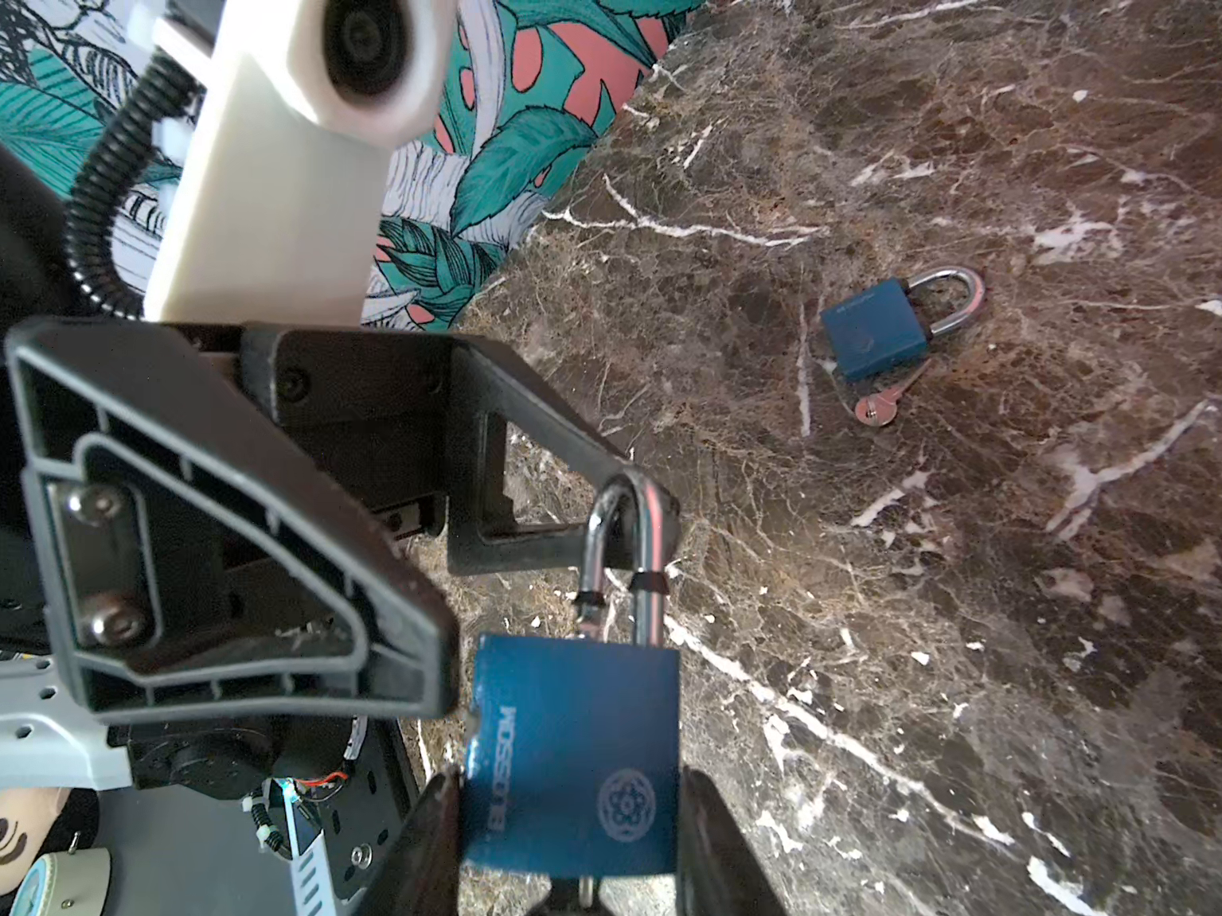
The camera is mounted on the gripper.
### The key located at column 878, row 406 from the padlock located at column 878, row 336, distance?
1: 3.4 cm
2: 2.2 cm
1

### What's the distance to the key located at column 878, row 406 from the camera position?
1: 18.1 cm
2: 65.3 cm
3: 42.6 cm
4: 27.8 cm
4

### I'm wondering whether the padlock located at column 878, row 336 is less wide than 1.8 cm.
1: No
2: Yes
1

